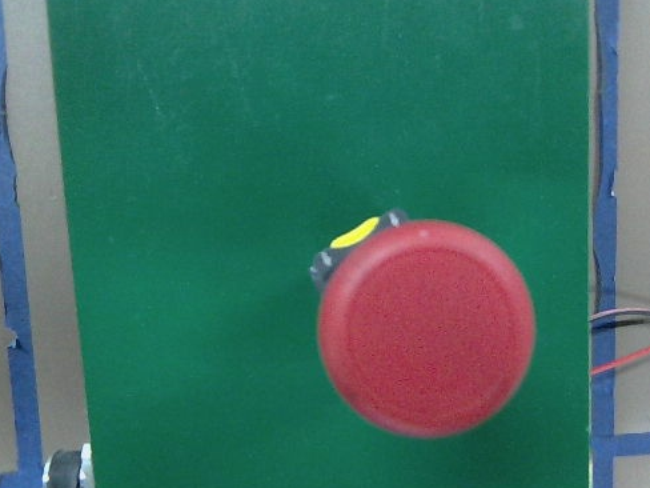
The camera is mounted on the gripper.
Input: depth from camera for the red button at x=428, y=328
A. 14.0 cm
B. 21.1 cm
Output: A
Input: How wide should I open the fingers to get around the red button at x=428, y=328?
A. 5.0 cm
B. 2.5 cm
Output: A
